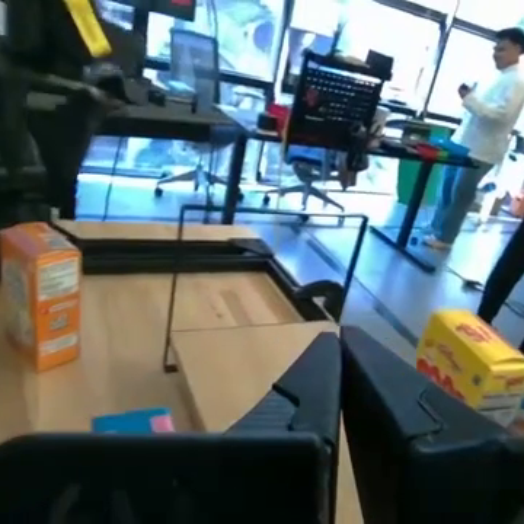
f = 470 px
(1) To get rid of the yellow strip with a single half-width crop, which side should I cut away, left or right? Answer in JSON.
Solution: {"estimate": "left"}
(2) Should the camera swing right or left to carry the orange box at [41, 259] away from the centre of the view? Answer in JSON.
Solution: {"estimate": "right"}
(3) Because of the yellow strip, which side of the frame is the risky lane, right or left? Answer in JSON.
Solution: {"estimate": "left"}
